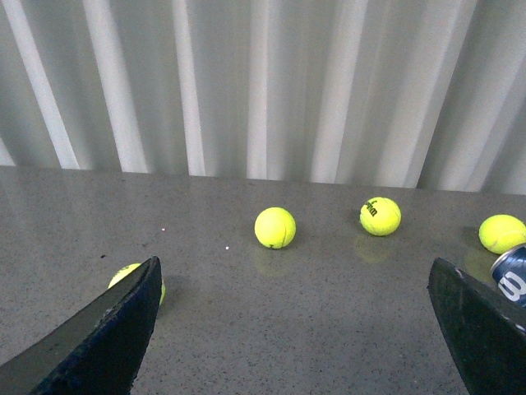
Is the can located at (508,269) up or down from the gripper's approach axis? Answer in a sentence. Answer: The gripper should go down.
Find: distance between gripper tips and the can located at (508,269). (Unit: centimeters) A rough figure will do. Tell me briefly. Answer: About 44 centimeters from the can located at (508,269).
